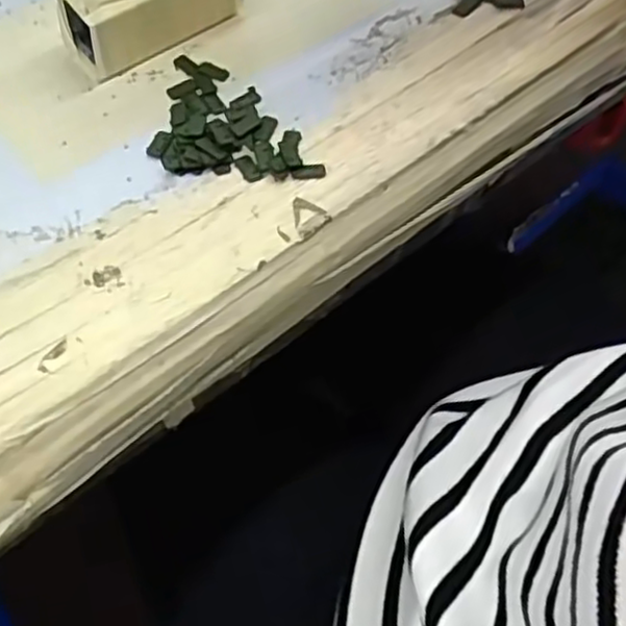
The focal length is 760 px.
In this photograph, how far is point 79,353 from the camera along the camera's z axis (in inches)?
10.27

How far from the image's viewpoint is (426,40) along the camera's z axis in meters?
0.360

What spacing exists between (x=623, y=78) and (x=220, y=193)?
21.3cm

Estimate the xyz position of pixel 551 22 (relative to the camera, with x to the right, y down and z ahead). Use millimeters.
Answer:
(110, -136, 366)

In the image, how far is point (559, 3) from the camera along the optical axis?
371 mm

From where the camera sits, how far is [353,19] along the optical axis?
367 mm

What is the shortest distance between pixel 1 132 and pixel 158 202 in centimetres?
8.0

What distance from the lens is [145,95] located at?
0.332 m

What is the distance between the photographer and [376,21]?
1.195 feet

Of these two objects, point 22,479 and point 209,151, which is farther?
point 209,151

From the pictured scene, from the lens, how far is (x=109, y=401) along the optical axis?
0.261m

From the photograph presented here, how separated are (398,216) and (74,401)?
15.4cm

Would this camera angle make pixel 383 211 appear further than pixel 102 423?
Yes

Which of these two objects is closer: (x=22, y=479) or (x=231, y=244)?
(x=22, y=479)

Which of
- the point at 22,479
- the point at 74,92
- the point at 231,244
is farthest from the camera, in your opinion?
the point at 74,92

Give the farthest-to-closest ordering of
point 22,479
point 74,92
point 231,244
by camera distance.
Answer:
point 74,92
point 231,244
point 22,479

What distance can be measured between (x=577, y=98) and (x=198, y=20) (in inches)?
7.18

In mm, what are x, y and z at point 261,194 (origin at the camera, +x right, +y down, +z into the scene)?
(-21, -48, 306)

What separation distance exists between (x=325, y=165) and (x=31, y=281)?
128 mm

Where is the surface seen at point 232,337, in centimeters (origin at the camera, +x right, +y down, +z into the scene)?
(-3.1, 0.9, 28.8)

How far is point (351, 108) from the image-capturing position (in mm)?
333

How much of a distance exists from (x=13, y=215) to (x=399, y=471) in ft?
0.726

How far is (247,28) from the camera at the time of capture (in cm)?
36.2
